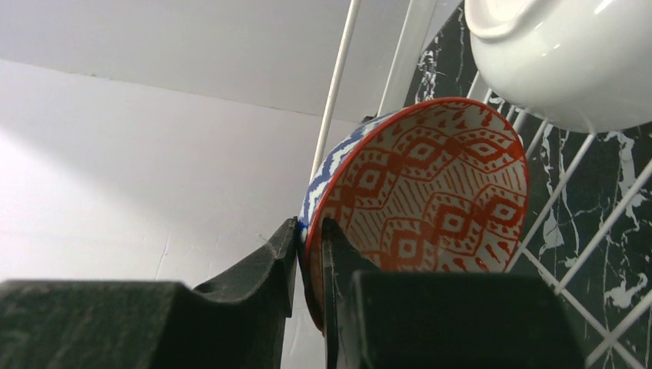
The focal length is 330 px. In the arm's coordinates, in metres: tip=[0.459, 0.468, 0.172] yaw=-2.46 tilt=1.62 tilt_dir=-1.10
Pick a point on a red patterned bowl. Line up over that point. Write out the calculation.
Red patterned bowl: at (420, 184)
Where the gripper would land: (593, 268)
Error right in the picture ≈ 0.014 m, after correcting for the viewing angle (in raw pixels, the point is left of the landing spot)
Error up in the picture ≈ 0.028 m
Picture right, in the arm's axes = (cos(yaw), sin(yaw)) = (cos(-2.46), sin(-2.46)) = (-0.777, -0.630)
Picture up, in the arm's axes = (-sin(yaw), cos(yaw)) = (0.630, -0.777)
Move = error right * picture right + error up * picture up = 0.014 * (-0.777, -0.630) + 0.028 * (0.630, -0.777) = (0.007, -0.031) m
New position = tip + move = (0.459, 0.468) + (0.007, -0.031) = (0.466, 0.437) m
Length of the move = sqrt(0.007^2 + (-0.031)^2) = 0.032 m
Already lined up (within 0.02 m)? 0.032 >= 0.02, so no
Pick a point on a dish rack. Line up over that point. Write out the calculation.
Dish rack: at (404, 51)
Where the gripper would land: (593, 268)
Error right in the picture ≈ 0.061 m, after correcting for the viewing angle (in raw pixels, the point is left of the landing spot)
Error up in the picture ≈ 0.090 m
Picture right, in the arm's axes = (cos(yaw), sin(yaw)) = (cos(-2.46), sin(-2.46)) = (-0.777, -0.630)
Picture up, in the arm's axes = (-sin(yaw), cos(yaw)) = (0.630, -0.777)
Move = error right * picture right + error up * picture up = 0.061 * (-0.777, -0.630) + 0.090 * (0.630, -0.777) = (0.009, -0.108) m
New position = tip + move = (0.459, 0.468) + (0.009, -0.108) = (0.468, 0.360) m
Length of the move = sqrt(0.009^2 + (-0.108)^2) = 0.108 m
Already lined up (within 0.02 m)? 0.108 >= 0.02, so no
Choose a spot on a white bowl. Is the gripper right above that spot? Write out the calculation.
White bowl: at (562, 51)
Where the gripper would land: (593, 268)
Error right in the picture ≈ 0.091 m, after correcting for the viewing angle (in raw pixels, the point is left of the landing spot)
Error up in the picture ≈ 0.001 m
Picture right, in the arm's axes = (cos(yaw), sin(yaw)) = (cos(-2.46), sin(-2.46)) = (-0.777, -0.630)
Picture up, in the arm's axes = (-sin(yaw), cos(yaw)) = (0.630, -0.777)
Move = error right * picture right + error up * picture up = 0.091 * (-0.777, -0.630) + 0.001 * (0.630, -0.777) = (-0.070, -0.058) m
New position = tip + move = (0.459, 0.468) + (-0.070, -0.058) = (0.389, 0.410) m
Length of the move = sqrt((-0.070)^2 + (-0.058)^2) = 0.091 m
Lined up (within 0.02 m)? 0.091 >= 0.02, so no
